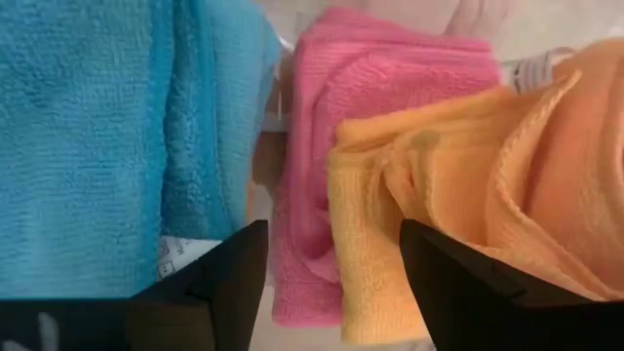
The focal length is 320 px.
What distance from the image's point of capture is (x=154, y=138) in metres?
0.08

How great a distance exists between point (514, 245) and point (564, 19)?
0.15m

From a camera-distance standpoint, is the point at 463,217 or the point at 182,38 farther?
the point at 463,217

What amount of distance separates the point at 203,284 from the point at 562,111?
124 mm

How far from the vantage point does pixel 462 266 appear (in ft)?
0.23

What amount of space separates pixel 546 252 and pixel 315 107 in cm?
9.2

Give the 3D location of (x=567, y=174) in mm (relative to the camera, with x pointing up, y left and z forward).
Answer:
(1, -84, 101)

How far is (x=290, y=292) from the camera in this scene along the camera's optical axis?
0.489 feet

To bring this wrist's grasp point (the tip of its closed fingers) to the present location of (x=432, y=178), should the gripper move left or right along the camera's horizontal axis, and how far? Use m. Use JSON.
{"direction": "right", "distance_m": 0.032}

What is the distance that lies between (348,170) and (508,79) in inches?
3.10

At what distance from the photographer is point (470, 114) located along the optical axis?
12.2cm

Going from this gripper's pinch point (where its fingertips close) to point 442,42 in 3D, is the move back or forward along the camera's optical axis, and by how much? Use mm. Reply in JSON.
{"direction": "forward", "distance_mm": 25}

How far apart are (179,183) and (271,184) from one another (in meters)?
0.08

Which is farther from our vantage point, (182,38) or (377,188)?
(377,188)

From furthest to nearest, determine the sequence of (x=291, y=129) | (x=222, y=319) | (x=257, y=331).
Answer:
(x=257, y=331) > (x=291, y=129) > (x=222, y=319)

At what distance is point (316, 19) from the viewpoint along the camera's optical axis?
0.488ft

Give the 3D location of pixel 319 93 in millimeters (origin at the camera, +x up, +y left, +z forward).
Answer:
(33, -4, 125)

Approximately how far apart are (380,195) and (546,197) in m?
0.05

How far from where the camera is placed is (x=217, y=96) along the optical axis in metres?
0.09

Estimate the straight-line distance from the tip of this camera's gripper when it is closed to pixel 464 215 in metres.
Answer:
0.04

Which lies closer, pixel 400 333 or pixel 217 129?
pixel 217 129

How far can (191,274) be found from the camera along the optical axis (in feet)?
0.22

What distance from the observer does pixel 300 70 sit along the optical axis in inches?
4.92

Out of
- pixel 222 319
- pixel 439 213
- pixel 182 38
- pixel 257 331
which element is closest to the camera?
pixel 222 319

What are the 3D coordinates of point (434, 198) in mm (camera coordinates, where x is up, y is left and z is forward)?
(-7, -43, 109)

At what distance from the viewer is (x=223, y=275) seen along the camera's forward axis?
6.7cm

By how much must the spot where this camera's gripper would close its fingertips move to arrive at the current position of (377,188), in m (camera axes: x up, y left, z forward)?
(0.014, -0.014, 0.006)
